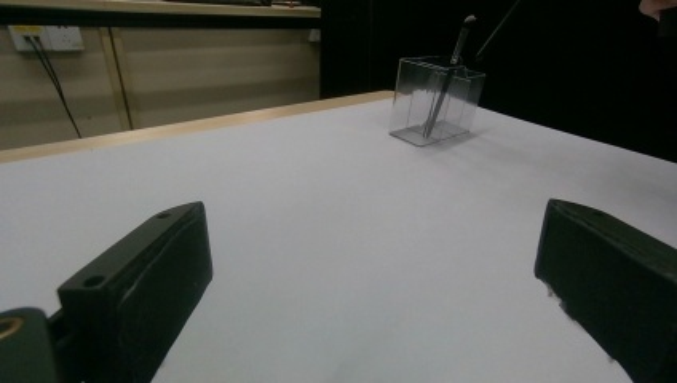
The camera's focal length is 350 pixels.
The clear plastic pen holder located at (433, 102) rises 99 mm from the tabletop.
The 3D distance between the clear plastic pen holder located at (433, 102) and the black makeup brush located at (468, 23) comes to 96 mm.
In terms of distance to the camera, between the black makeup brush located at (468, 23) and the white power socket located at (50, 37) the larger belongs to the white power socket.
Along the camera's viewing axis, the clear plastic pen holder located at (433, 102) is 428 mm out.
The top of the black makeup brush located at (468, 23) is 154 mm above the tabletop.
